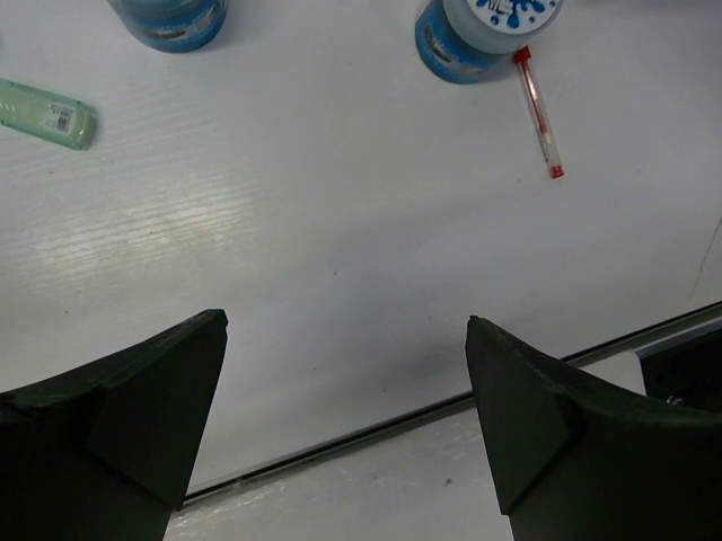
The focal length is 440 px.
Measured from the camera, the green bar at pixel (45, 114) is 24.3cm away.
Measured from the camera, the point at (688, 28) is 32.9cm away.
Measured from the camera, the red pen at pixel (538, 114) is 31.0cm away.
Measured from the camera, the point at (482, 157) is 30.7cm away.
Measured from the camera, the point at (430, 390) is 31.3cm away.
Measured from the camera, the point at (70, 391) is 8.0cm away.
